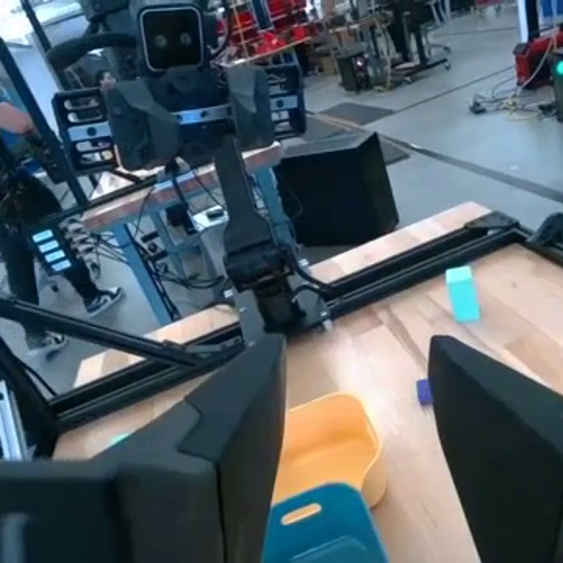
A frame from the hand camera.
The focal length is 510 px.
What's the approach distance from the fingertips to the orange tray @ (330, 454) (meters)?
0.308
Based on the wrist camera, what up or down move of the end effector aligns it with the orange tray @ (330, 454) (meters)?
down: 0.283
